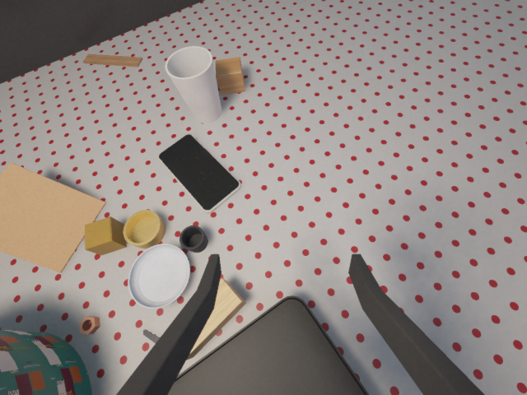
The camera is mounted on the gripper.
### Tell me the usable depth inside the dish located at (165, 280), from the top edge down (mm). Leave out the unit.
10

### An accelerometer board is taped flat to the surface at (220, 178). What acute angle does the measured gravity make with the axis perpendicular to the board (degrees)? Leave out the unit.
0

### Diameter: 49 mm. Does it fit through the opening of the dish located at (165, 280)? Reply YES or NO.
YES

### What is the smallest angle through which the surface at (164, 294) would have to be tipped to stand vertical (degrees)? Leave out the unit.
90

